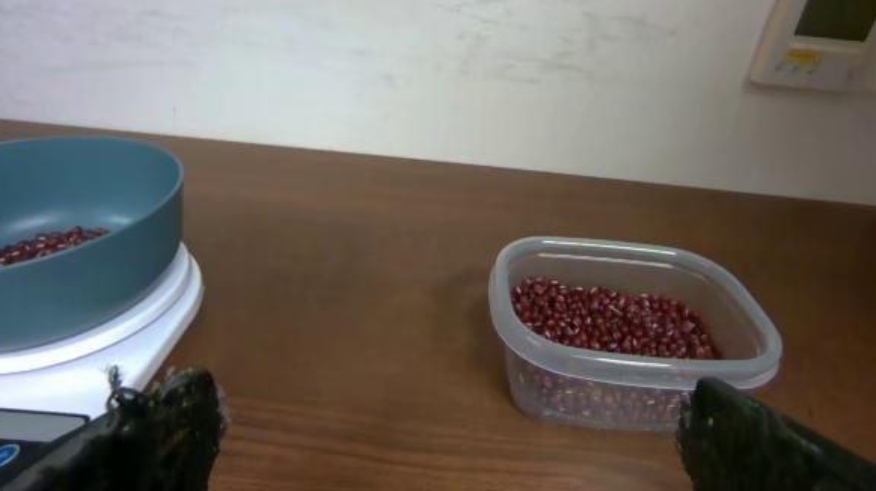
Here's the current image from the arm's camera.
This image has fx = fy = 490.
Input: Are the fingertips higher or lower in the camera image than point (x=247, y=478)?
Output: In the camera image, the fingertips appear higher than point (x=247, y=478).
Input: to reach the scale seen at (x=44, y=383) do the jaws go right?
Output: no
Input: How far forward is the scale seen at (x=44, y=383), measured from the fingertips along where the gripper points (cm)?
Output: Roughly 12.4 centimetres.
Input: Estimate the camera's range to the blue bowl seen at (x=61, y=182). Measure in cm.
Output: Roughly 33.9 centimetres from the viewpoint.
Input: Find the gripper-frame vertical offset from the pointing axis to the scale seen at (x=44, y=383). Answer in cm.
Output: Shift 11.5 centimetres down.
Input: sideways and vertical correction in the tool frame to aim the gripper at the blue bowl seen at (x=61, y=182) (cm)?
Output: Go 27.9 centimetres left and 4.7 centimetres down.
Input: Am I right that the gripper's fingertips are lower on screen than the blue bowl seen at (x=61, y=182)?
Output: Yes.
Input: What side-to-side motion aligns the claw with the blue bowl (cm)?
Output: Estimate: 27.9 centimetres left.
